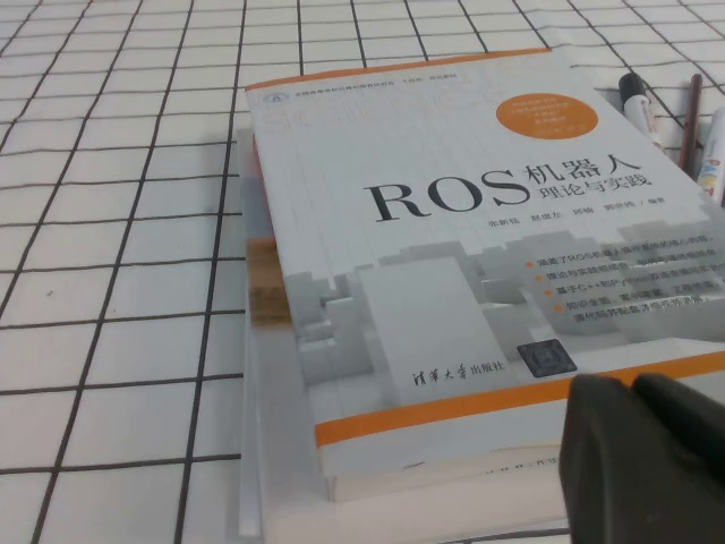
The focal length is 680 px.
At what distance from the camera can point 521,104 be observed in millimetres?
368

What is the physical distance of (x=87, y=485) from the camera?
25.5 cm

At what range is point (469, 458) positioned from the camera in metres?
0.224

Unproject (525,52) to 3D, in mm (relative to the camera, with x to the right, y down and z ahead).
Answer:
(103, -139, 419)

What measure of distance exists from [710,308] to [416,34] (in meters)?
0.389

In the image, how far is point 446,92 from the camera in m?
0.383

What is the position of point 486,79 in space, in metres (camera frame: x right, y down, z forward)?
(0.075, -0.115, 0.392)

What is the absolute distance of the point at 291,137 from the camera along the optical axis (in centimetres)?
35.2

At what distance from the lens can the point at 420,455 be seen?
0.206 m

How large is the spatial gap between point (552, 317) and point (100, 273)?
0.736 feet

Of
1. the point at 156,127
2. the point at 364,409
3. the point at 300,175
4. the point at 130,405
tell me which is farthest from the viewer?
the point at 156,127

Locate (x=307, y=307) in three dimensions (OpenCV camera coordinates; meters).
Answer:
(-0.018, 0.010, 0.252)

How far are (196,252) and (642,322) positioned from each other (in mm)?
220

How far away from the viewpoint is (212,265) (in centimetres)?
34.9

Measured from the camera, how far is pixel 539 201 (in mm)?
299

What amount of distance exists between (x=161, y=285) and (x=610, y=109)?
0.248 m

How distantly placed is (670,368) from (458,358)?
68 millimetres

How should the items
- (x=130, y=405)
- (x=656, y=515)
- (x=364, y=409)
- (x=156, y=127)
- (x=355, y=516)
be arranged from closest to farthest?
1. (x=656, y=515)
2. (x=364, y=409)
3. (x=355, y=516)
4. (x=130, y=405)
5. (x=156, y=127)

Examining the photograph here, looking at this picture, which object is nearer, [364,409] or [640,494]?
[640,494]

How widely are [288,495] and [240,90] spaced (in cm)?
33.8

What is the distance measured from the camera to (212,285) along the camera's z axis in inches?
13.30

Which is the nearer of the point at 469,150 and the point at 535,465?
the point at 535,465

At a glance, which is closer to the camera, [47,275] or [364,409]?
[364,409]
